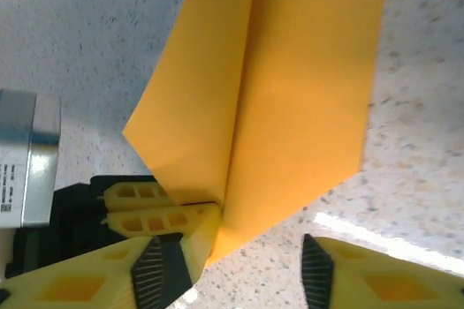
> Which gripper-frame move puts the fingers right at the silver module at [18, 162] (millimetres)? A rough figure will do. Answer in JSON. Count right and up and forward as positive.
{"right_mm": -73, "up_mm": 9, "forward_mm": 31}
